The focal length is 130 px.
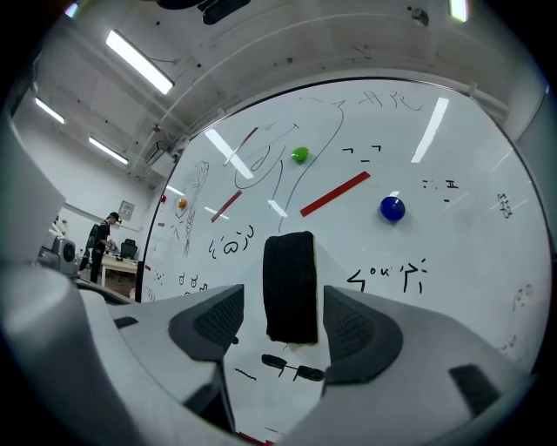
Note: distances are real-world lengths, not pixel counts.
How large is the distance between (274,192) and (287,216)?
48 mm

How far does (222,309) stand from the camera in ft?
0.210

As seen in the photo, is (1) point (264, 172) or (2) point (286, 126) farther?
(2) point (286, 126)

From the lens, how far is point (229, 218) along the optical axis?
21.6 centimetres

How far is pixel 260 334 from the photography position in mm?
136

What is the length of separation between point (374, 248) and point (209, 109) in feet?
9.039

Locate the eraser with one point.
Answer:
(289, 287)

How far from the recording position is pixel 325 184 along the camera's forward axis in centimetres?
17.0

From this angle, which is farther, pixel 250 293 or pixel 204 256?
pixel 204 256

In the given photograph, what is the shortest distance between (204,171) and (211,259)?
246mm

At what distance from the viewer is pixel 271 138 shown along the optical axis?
0.813 feet

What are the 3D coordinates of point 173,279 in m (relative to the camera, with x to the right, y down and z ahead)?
(-0.237, 0.128, 0.232)

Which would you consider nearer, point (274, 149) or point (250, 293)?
point (250, 293)

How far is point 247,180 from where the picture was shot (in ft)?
0.753

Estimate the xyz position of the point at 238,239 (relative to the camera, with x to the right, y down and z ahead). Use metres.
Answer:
(-0.064, 0.028, 0.194)

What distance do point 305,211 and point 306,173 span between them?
0.199 ft

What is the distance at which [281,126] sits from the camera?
9.92 inches

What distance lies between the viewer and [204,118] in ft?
5.584
